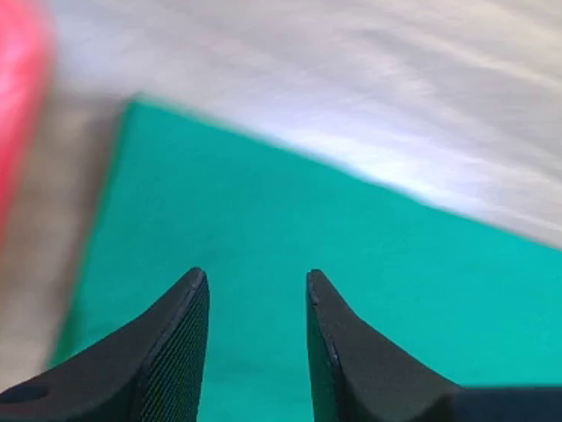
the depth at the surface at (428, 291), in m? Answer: Approx. 0.303 meters
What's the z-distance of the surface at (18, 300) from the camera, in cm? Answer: Approx. 23.6 centimeters
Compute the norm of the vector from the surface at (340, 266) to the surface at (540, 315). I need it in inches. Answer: Approx. 5.1 inches
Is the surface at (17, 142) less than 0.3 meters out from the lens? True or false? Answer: True
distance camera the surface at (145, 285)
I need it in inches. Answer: Approx. 9.9 inches
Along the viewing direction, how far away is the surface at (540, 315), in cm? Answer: Approx. 33.2 centimeters
